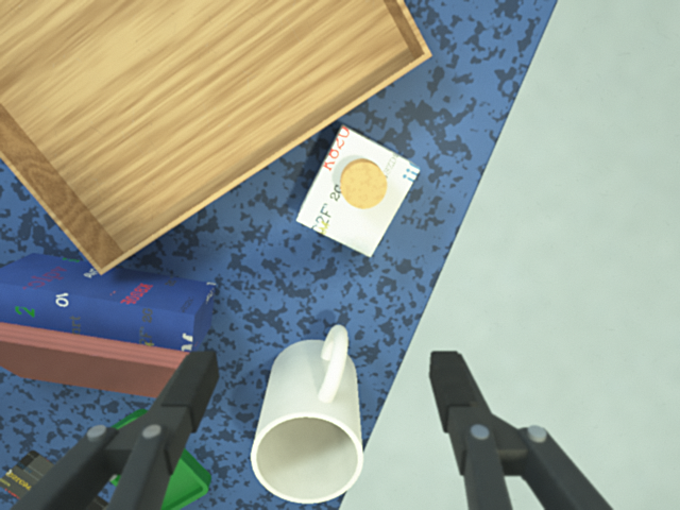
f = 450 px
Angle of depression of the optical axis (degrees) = 72
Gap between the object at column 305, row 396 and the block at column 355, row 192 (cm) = 5
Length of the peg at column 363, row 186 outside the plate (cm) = 2
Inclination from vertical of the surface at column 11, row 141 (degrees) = 0
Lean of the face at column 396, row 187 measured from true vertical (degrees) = 90
